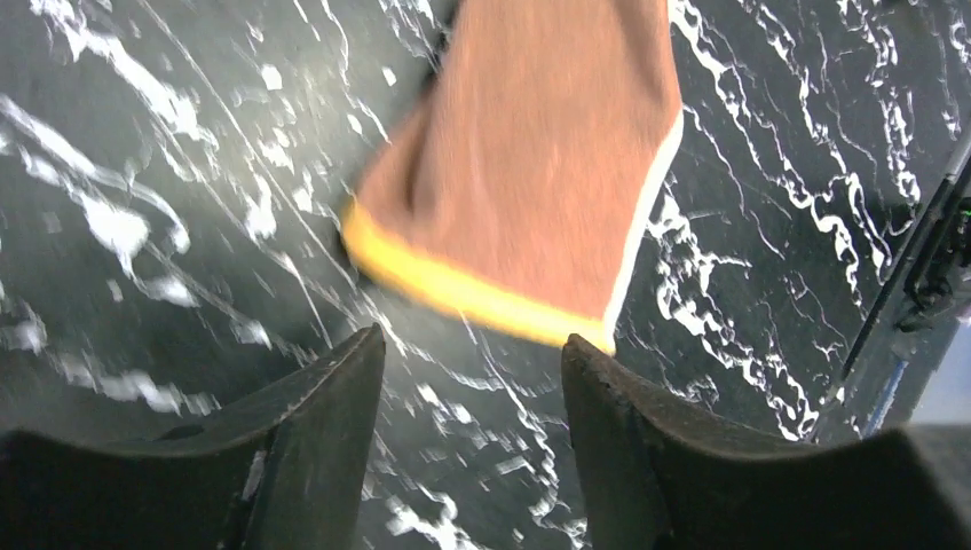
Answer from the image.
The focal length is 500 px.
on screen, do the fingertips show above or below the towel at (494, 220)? below
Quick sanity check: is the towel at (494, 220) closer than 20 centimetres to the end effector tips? yep
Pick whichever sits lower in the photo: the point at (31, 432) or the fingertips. the point at (31, 432)
